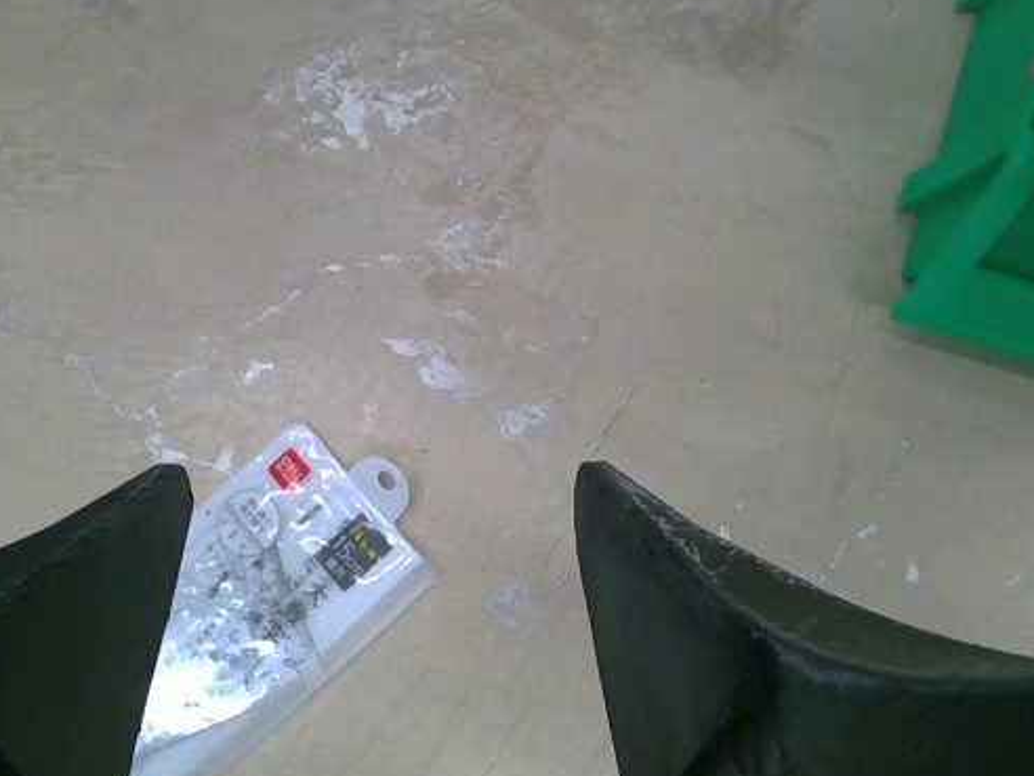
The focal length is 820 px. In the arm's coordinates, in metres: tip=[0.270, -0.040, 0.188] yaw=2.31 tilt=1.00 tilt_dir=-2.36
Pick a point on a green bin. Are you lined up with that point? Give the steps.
Green bin: pixel (1003, 190)
Spot straight below the gripper: (424, 483)
Error right in the image ≈ 0.183 m
Error up in the image ≈ 0.089 m
Image right, in the arm's axes = (cos(yaw), sin(yaw)) = (cos(2.31), sin(2.31)) = (-0.674, 0.739)
Image up, in the arm's axes = (-sin(yaw), cos(yaw)) = (-0.739, -0.674)
Move = error right × image right + error up × image up = 0.183 × (-0.674, 0.739) + 0.089 × (-0.739, -0.674) = (-0.189, 0.075) m
Goal = tip + move = (0.270, -0.040) + (-0.189, 0.075) = (0.081, 0.035) m
Distance to move = √((-0.189)² + 0.075²) = 0.203 m
Lined up (within 0.02 m)? 0.203 ≥ 0.02, so no
